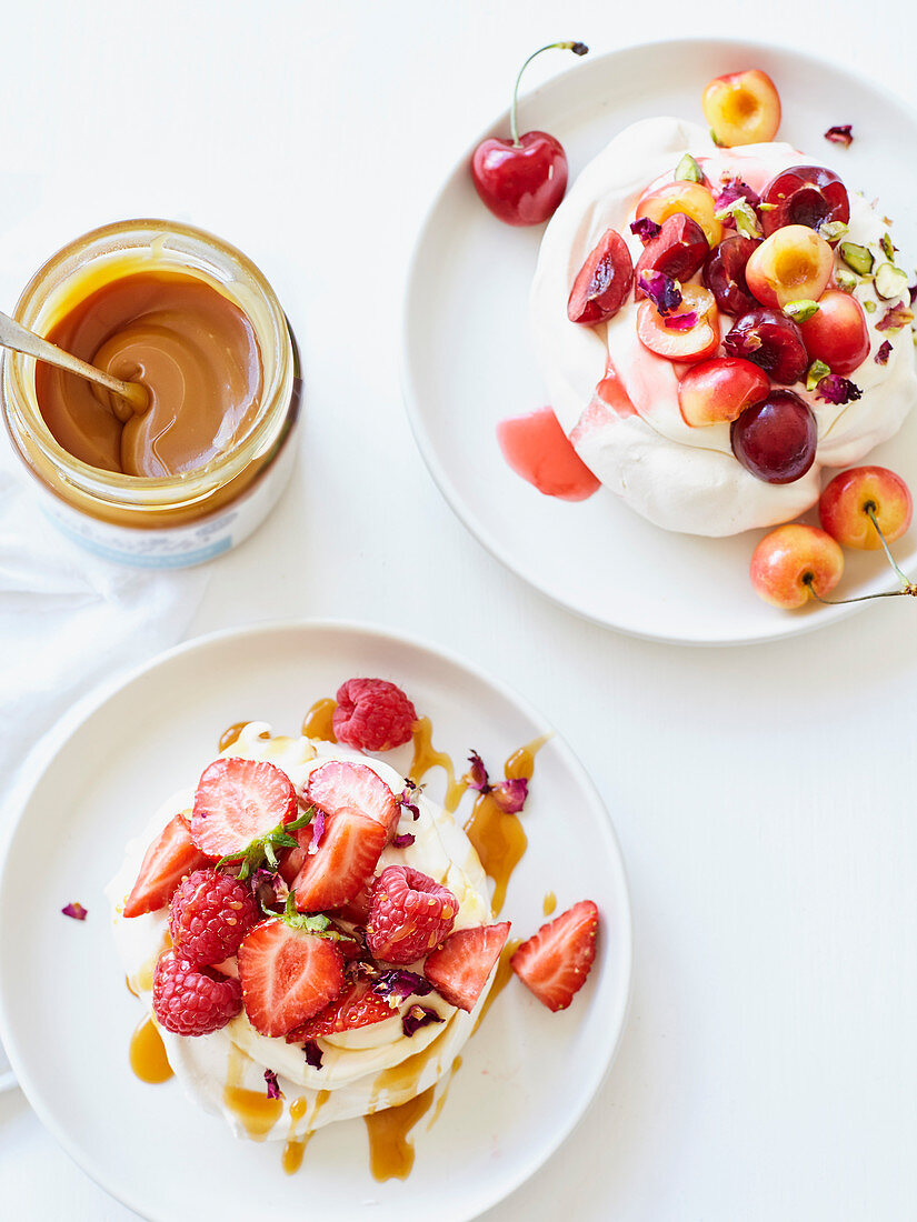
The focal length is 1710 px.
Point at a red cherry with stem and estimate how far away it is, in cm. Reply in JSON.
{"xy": [522, 166], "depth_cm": 48.1}
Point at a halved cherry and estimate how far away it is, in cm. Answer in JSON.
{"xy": [601, 281], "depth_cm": 46.9}
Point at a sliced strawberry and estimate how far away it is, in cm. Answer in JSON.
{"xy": [286, 975], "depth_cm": 42.4}
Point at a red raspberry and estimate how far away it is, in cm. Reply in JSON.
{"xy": [407, 915], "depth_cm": 42.2}
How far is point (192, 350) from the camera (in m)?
0.447
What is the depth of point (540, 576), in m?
0.481
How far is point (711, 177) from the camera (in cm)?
47.9
